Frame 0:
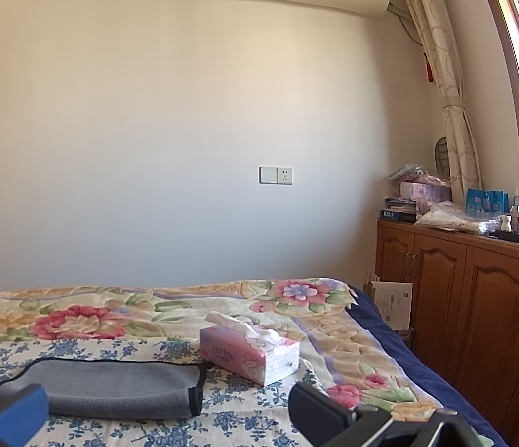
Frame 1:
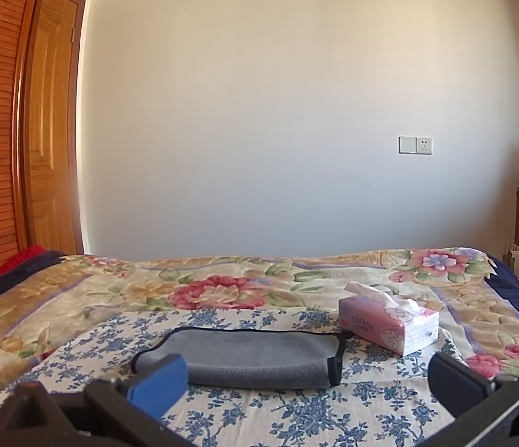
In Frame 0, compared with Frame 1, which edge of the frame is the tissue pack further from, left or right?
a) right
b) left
a)

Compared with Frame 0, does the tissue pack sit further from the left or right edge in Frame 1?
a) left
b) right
a)

